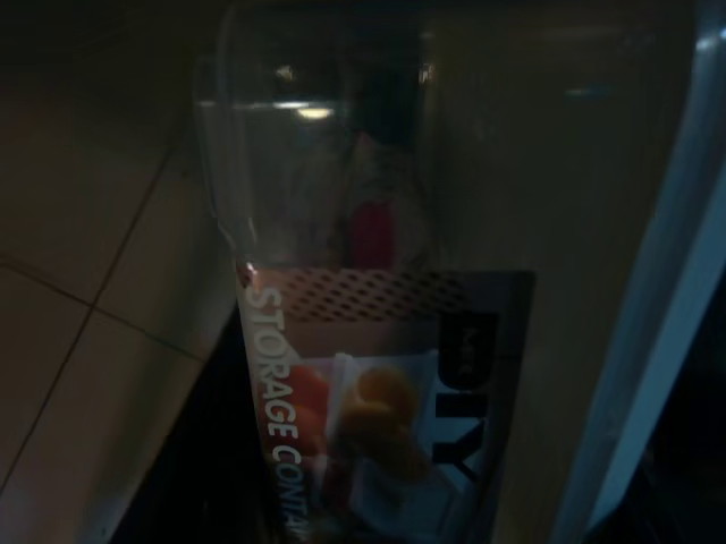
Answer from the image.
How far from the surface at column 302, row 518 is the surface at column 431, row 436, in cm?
2.2

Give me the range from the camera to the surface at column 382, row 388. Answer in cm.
6.2

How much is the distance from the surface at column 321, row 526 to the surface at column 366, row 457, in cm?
1.3

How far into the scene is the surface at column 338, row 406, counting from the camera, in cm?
6.2

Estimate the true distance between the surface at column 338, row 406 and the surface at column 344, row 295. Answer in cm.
1.5

